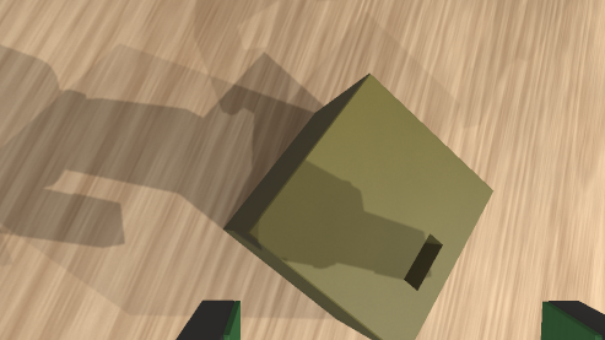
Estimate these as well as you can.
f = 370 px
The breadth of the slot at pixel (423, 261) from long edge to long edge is 0.7 cm.
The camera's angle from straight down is 21°.
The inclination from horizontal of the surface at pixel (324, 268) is 0°.
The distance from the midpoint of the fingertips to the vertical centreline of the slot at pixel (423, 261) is 3.3 cm.
